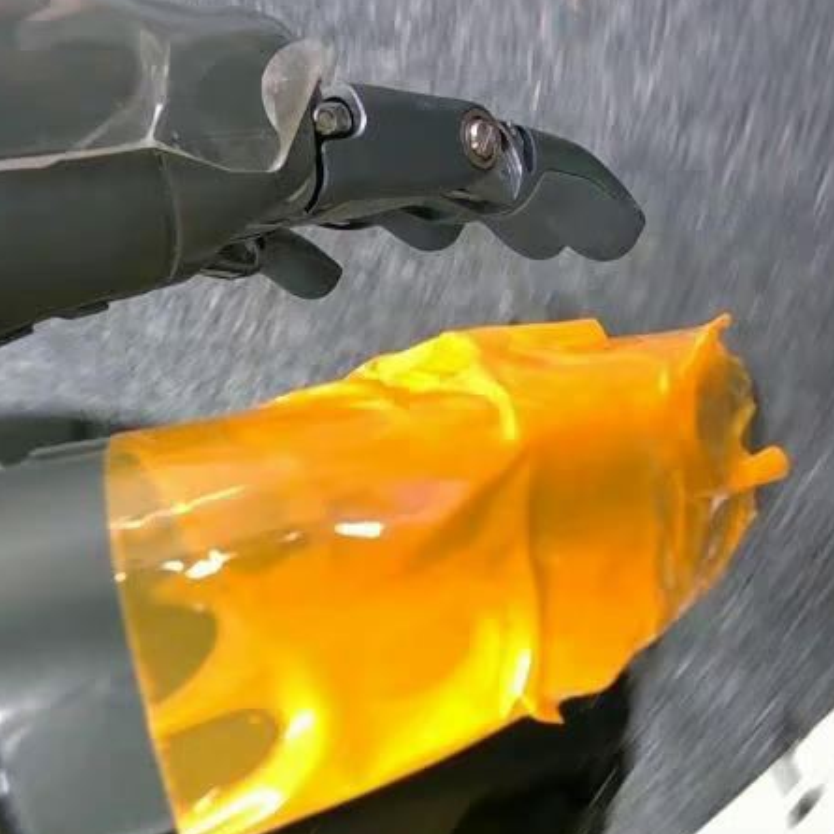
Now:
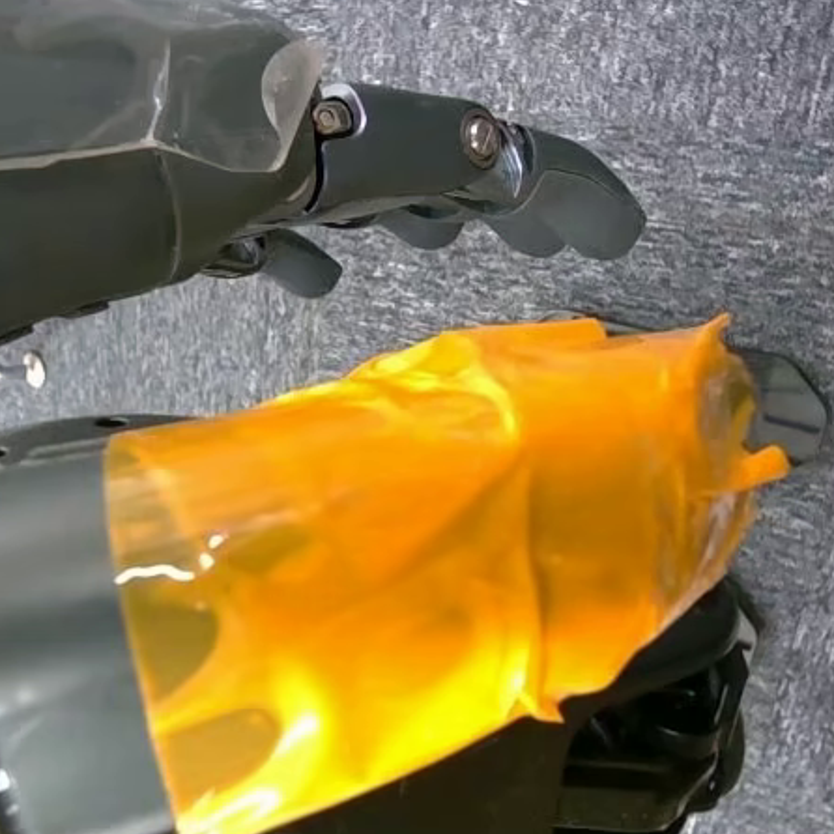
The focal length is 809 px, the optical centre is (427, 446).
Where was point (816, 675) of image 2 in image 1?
[686, 706]
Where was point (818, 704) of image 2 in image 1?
[681, 731]
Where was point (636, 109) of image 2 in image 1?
[659, 131]
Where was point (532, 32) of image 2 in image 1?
[576, 22]
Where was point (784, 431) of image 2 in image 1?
hidden
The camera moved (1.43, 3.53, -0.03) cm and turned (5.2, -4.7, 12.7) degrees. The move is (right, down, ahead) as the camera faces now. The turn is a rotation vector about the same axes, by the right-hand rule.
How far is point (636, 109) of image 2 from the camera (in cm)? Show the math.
Same point in image 1: (659, 131)
Lens distortion: small
Corrected for the turn = (659, 131) rotated by (-5.2, 4.7, -12.7) degrees = (656, 157)
Disparity in y = 157 - 109 = 48 px
Pixels from centre = 157 - 446 = -289 px
Depth = (focal length × move down - pixels from centre × move ahead) / disparity = (809 × 3.53 - (-289) × (-0.03)) / 48 = (2855.77 - 8.67) / 48 = 2847.1 / 48 = 59.3 cm
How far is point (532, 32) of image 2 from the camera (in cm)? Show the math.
Same point in image 1: (576, 22)
Lens distortion: small
Corrected for the turn = (576, 22) rotated by (-5.2, 4.7, -12.7) degrees = (550, 78)
Disparity in y = 78 - 32 = 46 px
Pixels from centre = 78 - 446 = -368 px
Depth = (focal length × move down - pixels from centre × move ahead) / disparity = (809 × 3.53 - (-368) × (-0.03)) / 46 = (2855.77 - 11.04) / 46 = 2844.73 / 46 = 61.8 cm
